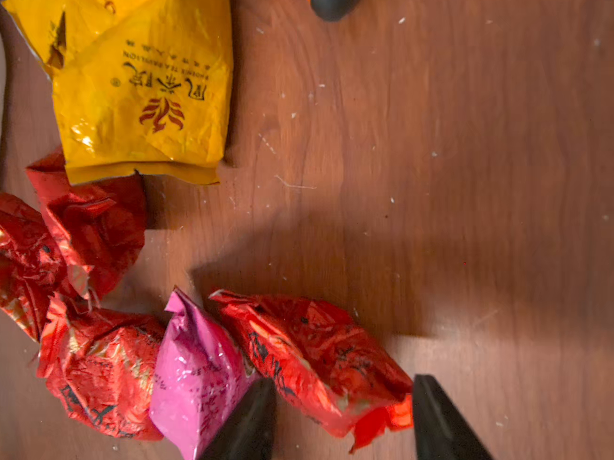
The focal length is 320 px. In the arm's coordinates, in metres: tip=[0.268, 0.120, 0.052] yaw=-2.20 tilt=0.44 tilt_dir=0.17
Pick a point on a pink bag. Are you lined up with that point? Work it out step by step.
Pink bag: pixel (206, 377)
Where the gripper would land: (360, 373)
Error right in the image ≈ -0.059 m
Error up in the image ≈ -0.009 m
Image right, in the arm's axes = (cos(yaw), sin(yaw)) = (cos(-2.20), sin(-2.20)) = (-0.589, -0.808)
Image up, in the arm's axes = (-sin(yaw), cos(yaw)) = (0.808, -0.589)
Move = error right × image right + error up × image up = -0.059 × (-0.589, -0.808) + (-0.009) × (0.808, -0.589) = (0.027, 0.053) m
Target = tip + move = (0.268, 0.120) + (0.027, 0.053) = (0.295, 0.173) m
Length of the move = √(0.027² + 0.053²) = 0.059 m
Lined up (within 0.02 m)? 0.059 ≥ 0.02, so no
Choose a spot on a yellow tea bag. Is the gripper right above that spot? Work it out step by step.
Yellow tea bag: pixel (118, 10)
Where the gripper would land: (360, 373)
Error right in the image ≈ -0.088 m
Error up in the image ≈ 0.114 m
Image right, in the arm's axes = (cos(yaw), sin(yaw)) = (cos(-2.20), sin(-2.20)) = (-0.589, -0.808)
Image up, in the arm's axes = (-sin(yaw), cos(yaw)) = (0.808, -0.589)
Move = error right × image right + error up × image up = -0.088 × (-0.589, -0.808) + 0.114 × (0.808, -0.589) = (0.144, 0.004) m
Target = tip + move = (0.268, 0.120) + (0.144, 0.004) = (0.412, 0.124) m
Length of the move = √(0.144² + 0.004²) = 0.144 m
Lined up (within 0.02 m)? 0.144 ≥ 0.02, so no
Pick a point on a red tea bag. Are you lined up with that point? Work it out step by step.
Red tea bag: pixel (93, 215)
Where the gripper would land: (360, 373)
Error right in the image ≈ -0.115 m
Error up in the image ≈ 0.045 m
Image right, in the arm's axes = (cos(yaw), sin(yaw)) = (cos(-2.20), sin(-2.20)) = (-0.589, -0.808)
Image up, in the arm's axes = (-sin(yaw), cos(yaw)) = (0.808, -0.589)
Move = error right × image right + error up × image up = -0.115 × (-0.589, -0.808) + 0.045 × (0.808, -0.589) = (0.104, 0.066) m
Target = tip + move = (0.268, 0.120) + (0.104, 0.066) = (0.372, 0.186) m
Length of the move = √(0.104² + 0.066²) = 0.123 m
Lined up (within 0.02 m)? 0.123 ≥ 0.02, so no
